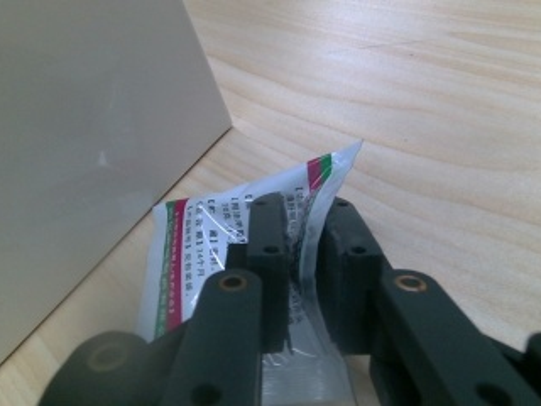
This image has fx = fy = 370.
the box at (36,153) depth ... 99 mm.
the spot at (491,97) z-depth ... 139 mm.
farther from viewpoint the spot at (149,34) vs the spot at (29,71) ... The spot at (149,34).
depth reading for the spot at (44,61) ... 91 mm.
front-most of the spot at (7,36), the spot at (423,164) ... The spot at (7,36).
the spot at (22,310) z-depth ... 118 mm.
